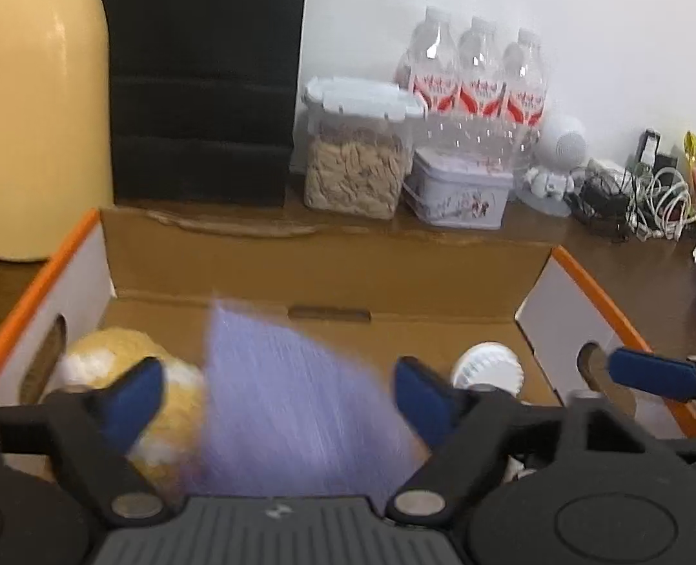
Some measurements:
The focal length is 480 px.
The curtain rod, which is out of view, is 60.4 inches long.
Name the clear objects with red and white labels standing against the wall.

They are clear plastic bottles.

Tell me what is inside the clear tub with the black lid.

The tub's lid is actually white or pale, not black, and it holds light brown pieces that look like dry food.

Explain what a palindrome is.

A palindrome is a word or phrase that reads the same forwards and backwards.

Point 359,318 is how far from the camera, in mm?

It's roughly 342 millimetres from the lens.

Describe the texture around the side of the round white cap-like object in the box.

Its side has fine ridges all the way around.

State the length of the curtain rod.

60.4 inches

